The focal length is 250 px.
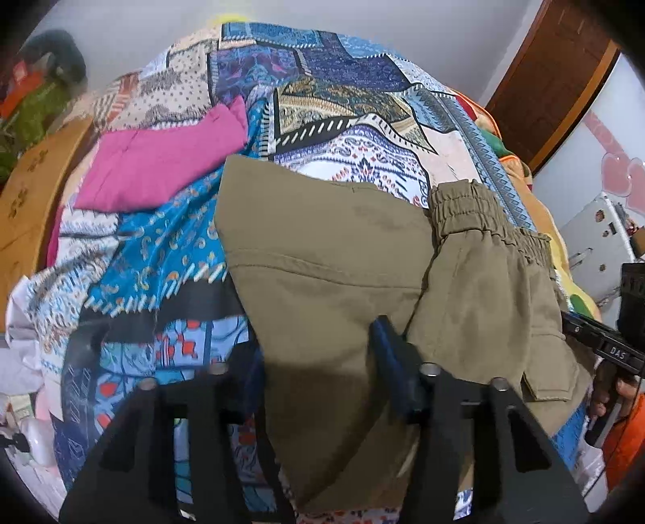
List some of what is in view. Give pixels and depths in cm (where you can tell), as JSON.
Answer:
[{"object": "wooden board", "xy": [28, 193]}, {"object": "patchwork bedspread", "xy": [330, 100], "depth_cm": 25.0}, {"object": "pink cloth", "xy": [161, 161], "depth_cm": 24.8}]

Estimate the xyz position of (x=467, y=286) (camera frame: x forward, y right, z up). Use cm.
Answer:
(12.4, 8.1, -1.5)

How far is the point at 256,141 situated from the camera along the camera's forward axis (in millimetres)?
247

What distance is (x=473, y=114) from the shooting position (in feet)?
1.340

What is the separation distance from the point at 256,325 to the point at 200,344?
0.041 meters

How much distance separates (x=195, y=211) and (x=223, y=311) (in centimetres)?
12.6

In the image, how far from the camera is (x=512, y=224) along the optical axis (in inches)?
11.55

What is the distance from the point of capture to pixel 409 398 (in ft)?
0.216

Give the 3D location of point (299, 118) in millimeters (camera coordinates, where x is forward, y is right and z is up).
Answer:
(252, -28, 162)

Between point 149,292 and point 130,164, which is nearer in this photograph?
point 149,292

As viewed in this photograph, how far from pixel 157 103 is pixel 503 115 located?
2.406 meters

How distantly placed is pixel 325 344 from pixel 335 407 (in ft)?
0.100

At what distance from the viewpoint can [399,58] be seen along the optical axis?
444mm

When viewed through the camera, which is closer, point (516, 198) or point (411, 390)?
point (411, 390)

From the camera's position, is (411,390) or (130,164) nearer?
(411,390)

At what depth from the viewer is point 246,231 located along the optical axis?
12.8 cm

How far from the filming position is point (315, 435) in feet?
0.305

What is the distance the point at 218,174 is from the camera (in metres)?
0.223
